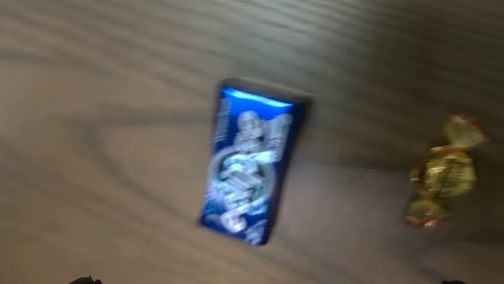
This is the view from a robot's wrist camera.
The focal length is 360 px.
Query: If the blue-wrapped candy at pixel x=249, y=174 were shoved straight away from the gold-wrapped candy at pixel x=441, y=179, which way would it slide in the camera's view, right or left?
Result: Left.
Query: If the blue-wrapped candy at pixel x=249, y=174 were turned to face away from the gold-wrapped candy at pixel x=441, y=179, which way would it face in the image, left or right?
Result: Left.
